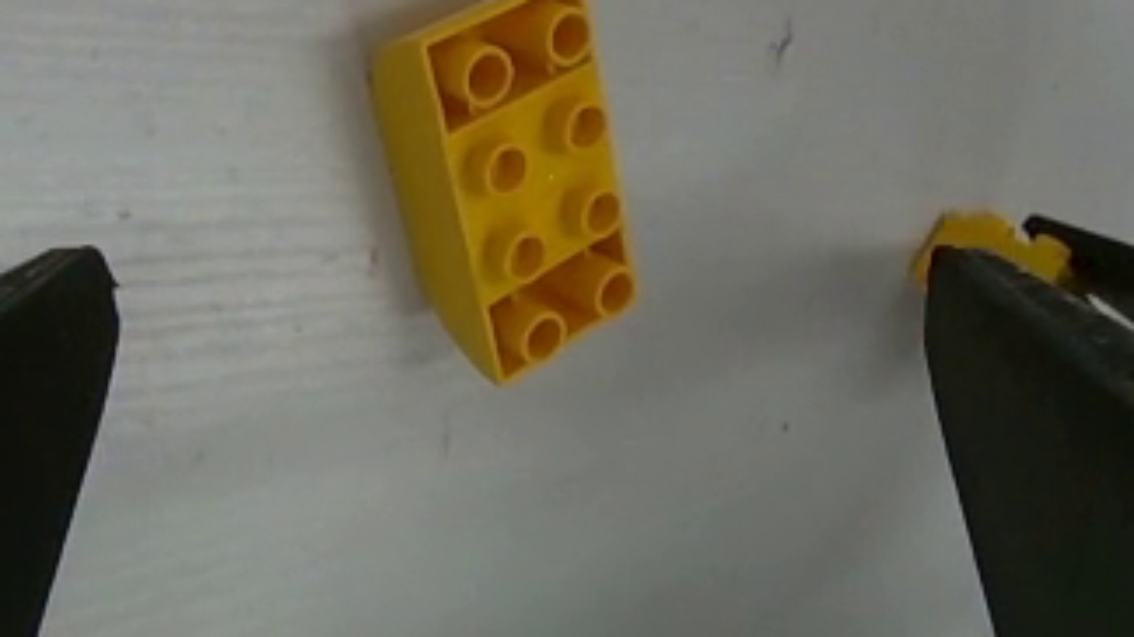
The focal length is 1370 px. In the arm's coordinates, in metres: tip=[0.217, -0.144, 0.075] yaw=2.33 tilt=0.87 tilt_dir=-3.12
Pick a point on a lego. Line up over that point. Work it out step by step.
Lego: pixel (488, 99)
Going straight down, the gripper lands at: (224, 134)
Offset right in the picture ~ 0.033 m
Offset up in the picture ~ 0.004 m
Picture right, in the arm's axes = (cos(yaw), sin(yaw)) = (cos(2.33), sin(2.33)) = (-0.688, 0.725)
Picture up, in the arm's axes = (-sin(yaw), cos(yaw)) = (-0.725, -0.688)
Move = offset right * picture right + offset up * picture up = 0.033 * (-0.688, 0.725) + 0.004 * (-0.725, -0.688) = (-0.026, 0.021) m
New position = tip + move = (0.217, -0.144) + (-0.026, 0.021) = (0.191, -0.123) m
Length of the move = sqrt((-0.026)**2 + 0.021**2) = 0.033 m
Lined up to begin with (within 0.02 m)? 0.033 >= 0.02, so no
